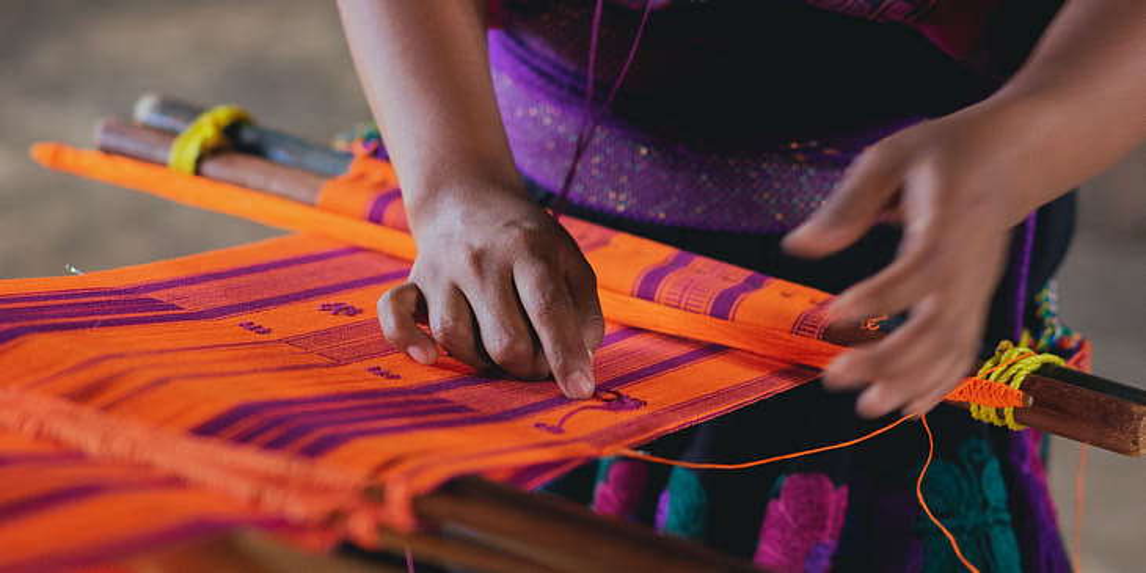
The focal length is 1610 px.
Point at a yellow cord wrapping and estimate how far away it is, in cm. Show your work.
Location: (1010, 375)
Edge pixels: (983, 421), (1025, 347)
Size in the image = √((1025 - 983)² + (421 - 347)²) = 85 px
Real size ≈ 4.5 cm
Distance from the camera = focal length × real size / size in the image = 1610 × 4.5 / 85 = 85.2 cm
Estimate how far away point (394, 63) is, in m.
0.913
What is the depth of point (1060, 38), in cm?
75.5
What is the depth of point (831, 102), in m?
0.975
